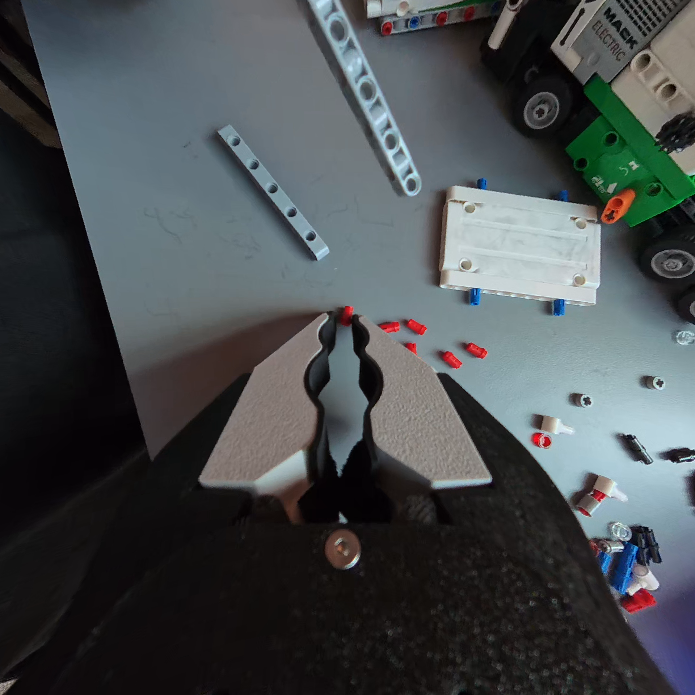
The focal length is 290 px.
Looking at this photo, what's the depth of point (482, 383)? 157 mm
how far away is point (17, 416) from the camera in this shot 121 mm
Depth of point (353, 403) from the viewer? 151 mm
i need the depth for point (83, 265) 150 mm
What is the true 3D distance from point (277, 51) to point (693, 545)? 357 mm
